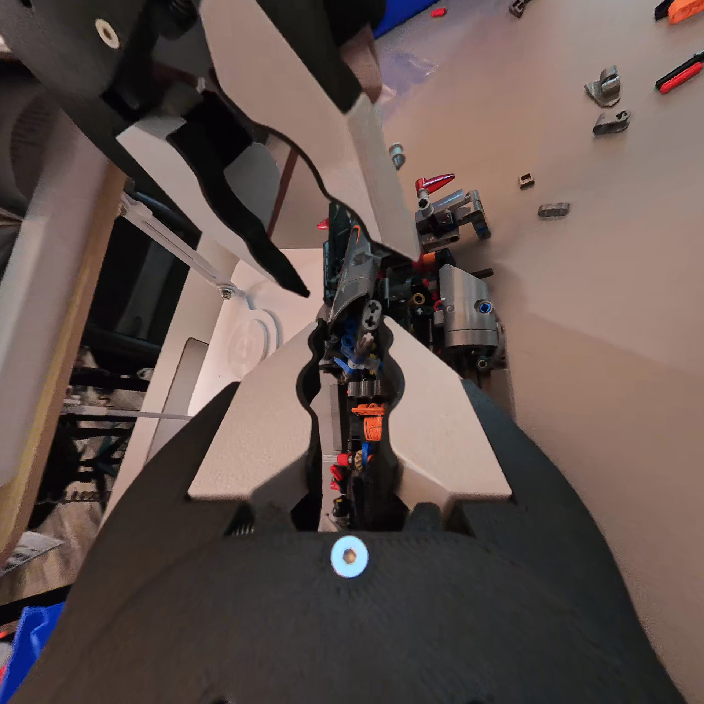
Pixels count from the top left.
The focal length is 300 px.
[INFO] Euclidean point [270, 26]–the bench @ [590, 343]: 18.4 centimeters.
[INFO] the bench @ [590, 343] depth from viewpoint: 15.6 centimeters.
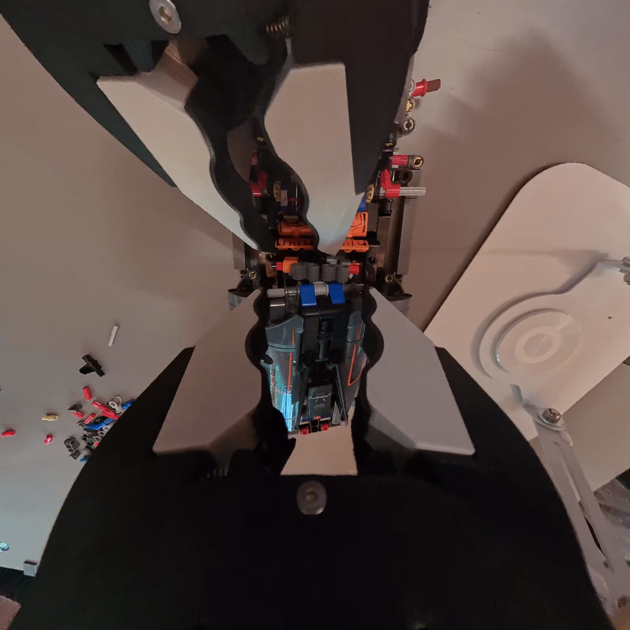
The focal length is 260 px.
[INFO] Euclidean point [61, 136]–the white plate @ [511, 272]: 31.8 centimeters.
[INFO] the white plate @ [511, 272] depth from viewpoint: 19.5 centimeters.
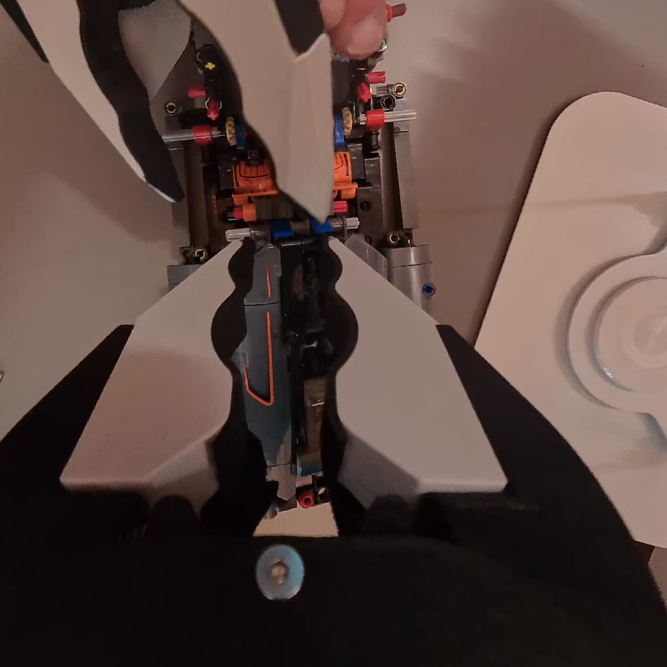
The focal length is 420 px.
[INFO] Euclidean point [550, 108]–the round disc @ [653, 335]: 13.1 centimeters.
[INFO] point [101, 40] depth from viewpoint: 11.0 centimeters.
